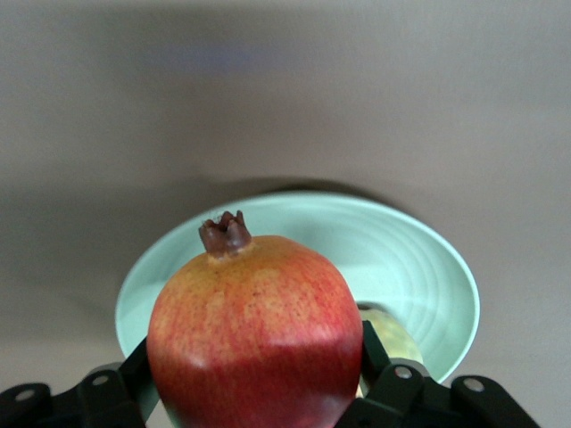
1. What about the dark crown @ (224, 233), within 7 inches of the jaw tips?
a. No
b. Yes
b. Yes
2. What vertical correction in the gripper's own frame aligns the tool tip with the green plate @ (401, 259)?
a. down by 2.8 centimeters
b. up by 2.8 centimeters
b. up by 2.8 centimeters
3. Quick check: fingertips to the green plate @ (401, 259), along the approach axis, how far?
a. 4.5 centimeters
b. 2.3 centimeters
a. 4.5 centimeters
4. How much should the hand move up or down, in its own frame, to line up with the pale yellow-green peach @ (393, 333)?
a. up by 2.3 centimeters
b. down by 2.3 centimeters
b. down by 2.3 centimeters
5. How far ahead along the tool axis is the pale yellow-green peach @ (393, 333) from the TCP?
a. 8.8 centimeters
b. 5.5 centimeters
b. 5.5 centimeters
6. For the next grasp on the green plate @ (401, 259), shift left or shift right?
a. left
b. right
b. right
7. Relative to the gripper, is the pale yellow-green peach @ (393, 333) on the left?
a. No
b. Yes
a. No
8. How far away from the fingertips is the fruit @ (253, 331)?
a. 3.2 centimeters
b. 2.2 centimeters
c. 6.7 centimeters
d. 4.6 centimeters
c. 6.7 centimeters
